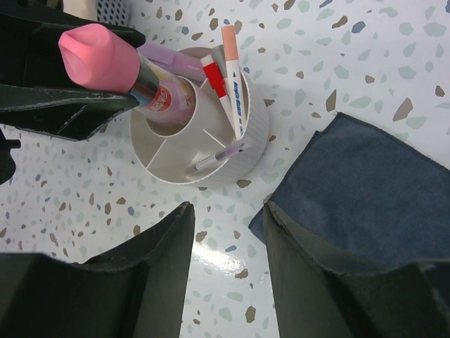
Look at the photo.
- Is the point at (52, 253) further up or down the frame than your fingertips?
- down
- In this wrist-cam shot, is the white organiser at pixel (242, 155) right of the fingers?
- yes
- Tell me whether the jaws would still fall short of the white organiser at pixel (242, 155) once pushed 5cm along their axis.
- yes
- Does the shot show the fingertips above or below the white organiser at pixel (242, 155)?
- below
